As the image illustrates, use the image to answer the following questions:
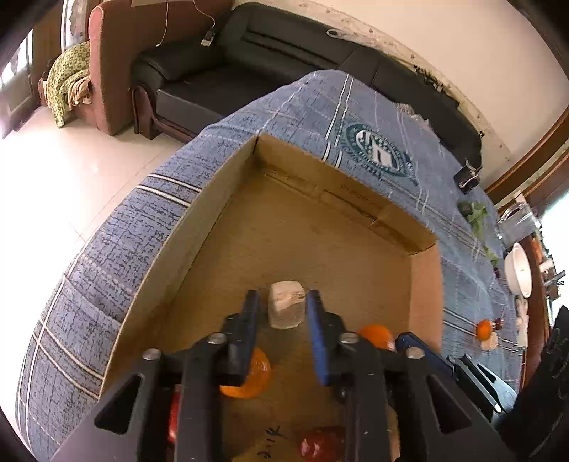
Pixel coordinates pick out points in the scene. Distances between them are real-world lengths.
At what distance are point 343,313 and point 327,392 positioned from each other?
0.059 m

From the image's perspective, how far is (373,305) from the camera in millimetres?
164

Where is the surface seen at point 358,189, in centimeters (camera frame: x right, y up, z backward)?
(6.3, 4.2, -17.4)

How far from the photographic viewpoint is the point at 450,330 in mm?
191

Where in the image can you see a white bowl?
[518, 268]

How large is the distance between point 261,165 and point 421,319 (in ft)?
0.651

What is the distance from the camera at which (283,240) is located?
16.3 centimetres

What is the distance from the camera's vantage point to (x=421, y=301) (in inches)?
6.74

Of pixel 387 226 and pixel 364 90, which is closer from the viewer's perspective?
pixel 387 226

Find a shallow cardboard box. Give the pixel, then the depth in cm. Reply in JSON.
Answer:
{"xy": [228, 199], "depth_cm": 15.9}

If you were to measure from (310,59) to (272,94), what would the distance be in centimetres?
100.6

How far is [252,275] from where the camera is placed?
0.467 ft

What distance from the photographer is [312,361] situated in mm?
128

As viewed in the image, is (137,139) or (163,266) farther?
(137,139)

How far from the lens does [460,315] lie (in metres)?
0.207

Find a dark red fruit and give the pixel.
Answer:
(322,444)

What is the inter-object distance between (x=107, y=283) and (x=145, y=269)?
29mm

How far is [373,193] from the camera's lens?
0.173 m

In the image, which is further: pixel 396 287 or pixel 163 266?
pixel 396 287

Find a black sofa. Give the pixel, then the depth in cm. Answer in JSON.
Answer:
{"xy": [248, 61], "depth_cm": 92.7}

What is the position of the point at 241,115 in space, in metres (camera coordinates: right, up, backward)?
(-0.047, 0.140, -0.216)
